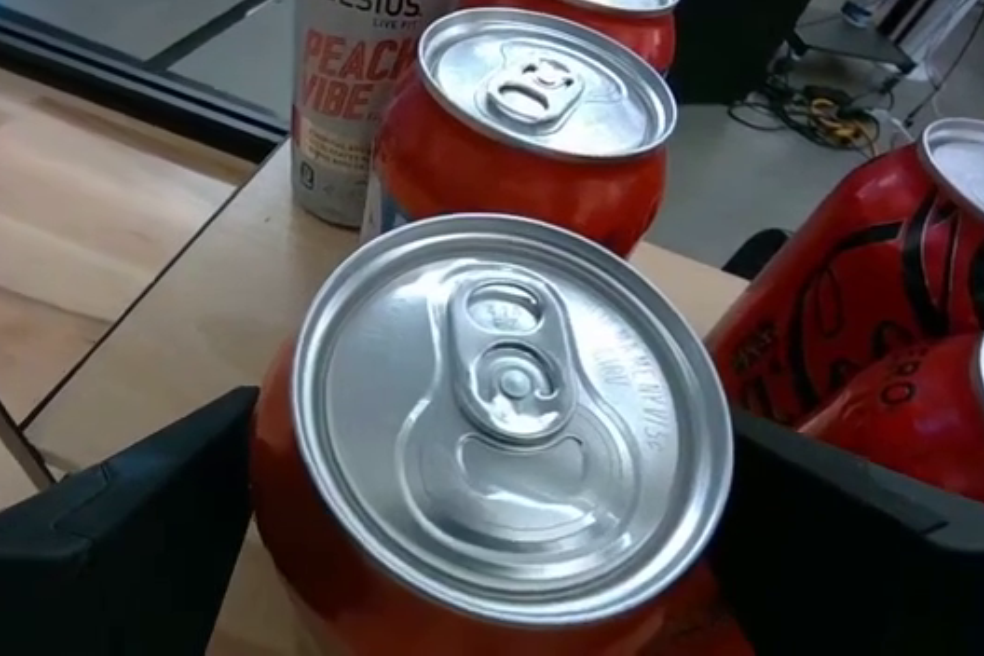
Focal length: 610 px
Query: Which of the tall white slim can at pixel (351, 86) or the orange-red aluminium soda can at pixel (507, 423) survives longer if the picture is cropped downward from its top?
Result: the orange-red aluminium soda can
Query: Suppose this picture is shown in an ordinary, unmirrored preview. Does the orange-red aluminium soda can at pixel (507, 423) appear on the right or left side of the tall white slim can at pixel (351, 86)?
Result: right
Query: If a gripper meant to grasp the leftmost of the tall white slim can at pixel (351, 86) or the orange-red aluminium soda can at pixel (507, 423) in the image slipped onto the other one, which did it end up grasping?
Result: the orange-red aluminium soda can
